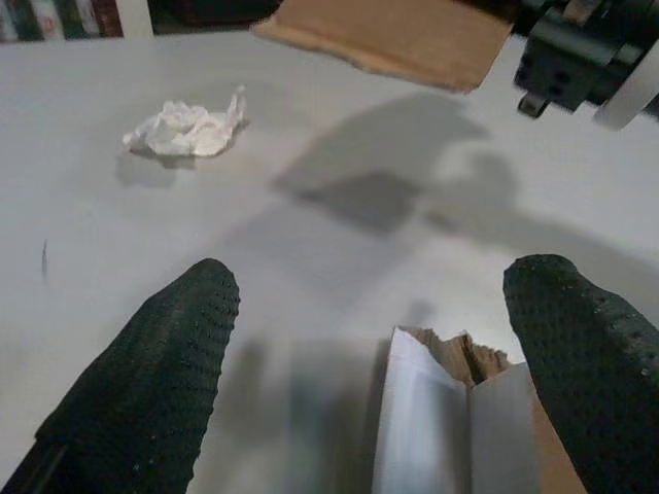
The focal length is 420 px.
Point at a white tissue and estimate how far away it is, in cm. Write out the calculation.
Position in the image: (181, 131)
Opposite edges: (124, 141), (243, 118)
Size in pixels = sqrt((243 - 124)**2 + (141 - 118)**2) = 121 px
Actual size ~ 10.5 cm
Depth = focal length * actual size / size in pixels = 420 * 10.5 / 121 = 36.4 cm
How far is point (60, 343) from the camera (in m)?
0.20
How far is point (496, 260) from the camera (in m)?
0.27
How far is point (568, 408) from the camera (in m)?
0.07
